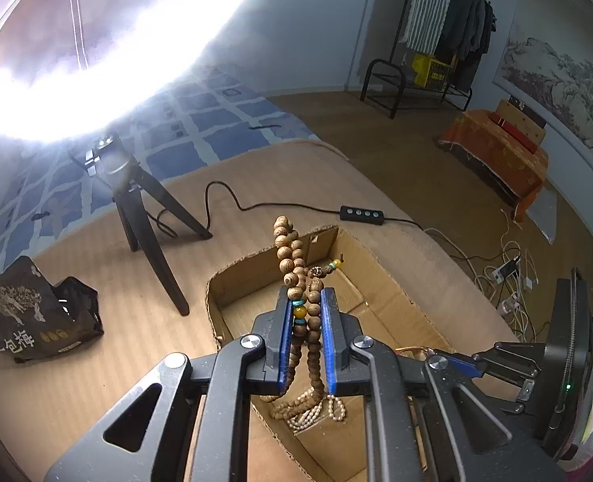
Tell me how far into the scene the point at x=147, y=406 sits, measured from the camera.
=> It's roughly 2.0 in from the lens.
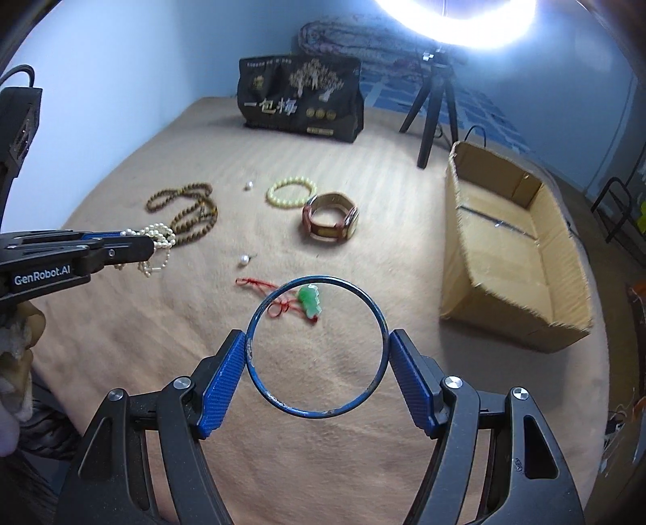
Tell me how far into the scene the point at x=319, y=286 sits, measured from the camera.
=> It's roughly 8.8 in from the lens.
